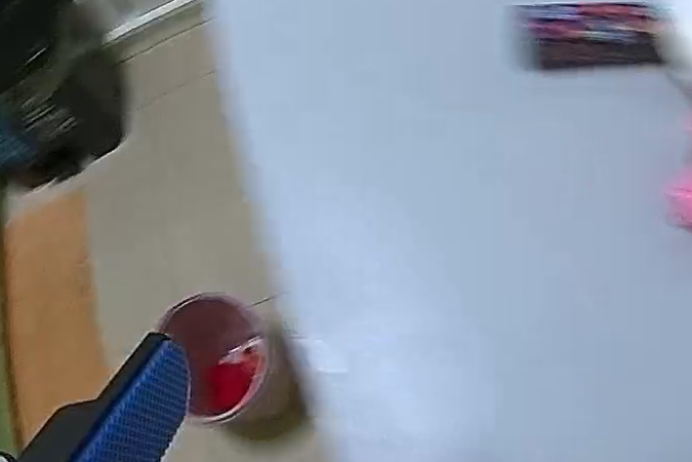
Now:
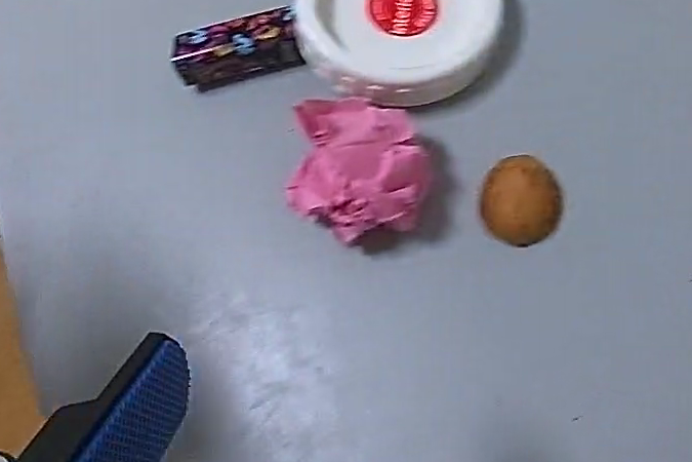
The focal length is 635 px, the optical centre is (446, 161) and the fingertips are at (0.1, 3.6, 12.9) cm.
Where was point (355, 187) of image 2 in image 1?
out of view
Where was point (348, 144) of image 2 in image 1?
out of view
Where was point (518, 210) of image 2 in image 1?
out of view
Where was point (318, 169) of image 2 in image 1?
out of view
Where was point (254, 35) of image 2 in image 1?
[608, 24]
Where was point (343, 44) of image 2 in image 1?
out of view
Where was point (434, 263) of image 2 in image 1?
out of view
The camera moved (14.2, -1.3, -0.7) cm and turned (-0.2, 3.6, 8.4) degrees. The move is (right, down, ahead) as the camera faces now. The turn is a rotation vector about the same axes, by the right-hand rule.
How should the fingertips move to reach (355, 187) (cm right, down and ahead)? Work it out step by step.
In image 1: out of view, so can't triangulate
Depth by eye: about 22.8 cm
Right of the camera = (x - centre x) * depth / focal length = (355 - 446) * 22.8 / 635 = -3.3 cm
Down from the camera = (y - centre y) * depth / focal length = (187 - 161) * 22.8 / 635 = 0.9 cm
From the fingertips = (right, down, depth) - fingertips = (-3.3, 0.9, 22.8) - (0.1, 3.6, 12.9) = (-3.4, -2.7, 9.9) cm
Is that point where the fingertips would close? no
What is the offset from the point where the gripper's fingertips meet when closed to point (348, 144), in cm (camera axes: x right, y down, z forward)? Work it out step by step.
In image 1: out of view, so can't triangulate
Depth by eye: about 23.3 cm
Right of the camera = (x - centre x) * depth / focal length = (348 - 446) * 23.3 / 635 = -3.6 cm
Down from the camera = (y - centre y) * depth / focal length = (144 - 161) * 23.3 / 635 = -0.6 cm
From the fingertips = (right, down, depth) - fingertips = (-3.6, -0.6, 23.3) - (0.1, 3.6, 12.9) = (-3.7, -4.2, 10.4) cm
Is that point where the fingertips would close? no
